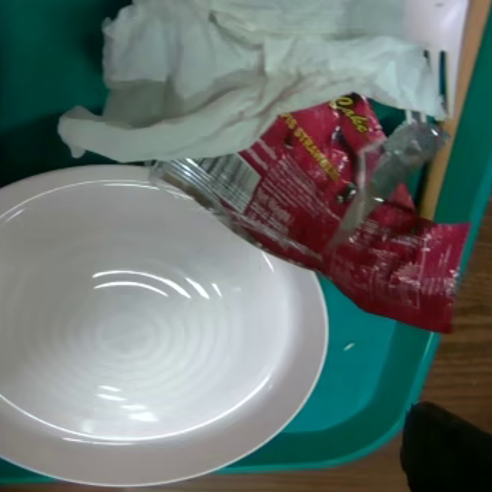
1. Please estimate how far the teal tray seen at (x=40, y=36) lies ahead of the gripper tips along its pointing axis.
0.106 m.
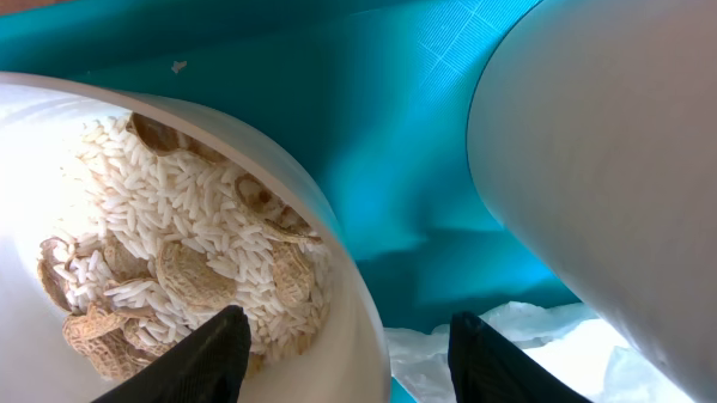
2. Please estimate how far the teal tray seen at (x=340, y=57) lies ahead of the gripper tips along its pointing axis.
0.031 m.
